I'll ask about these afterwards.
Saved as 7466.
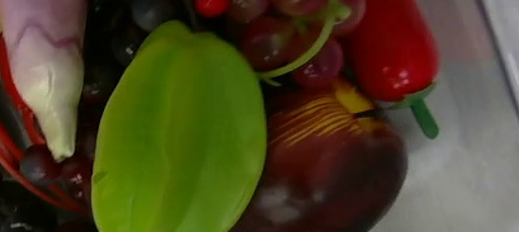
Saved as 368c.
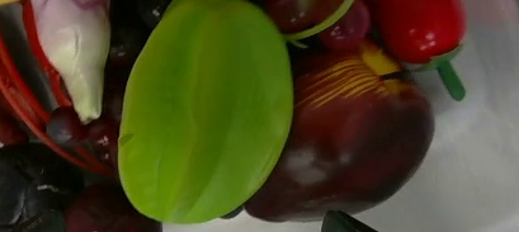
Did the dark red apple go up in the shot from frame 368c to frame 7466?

no

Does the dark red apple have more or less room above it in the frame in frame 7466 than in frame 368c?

more

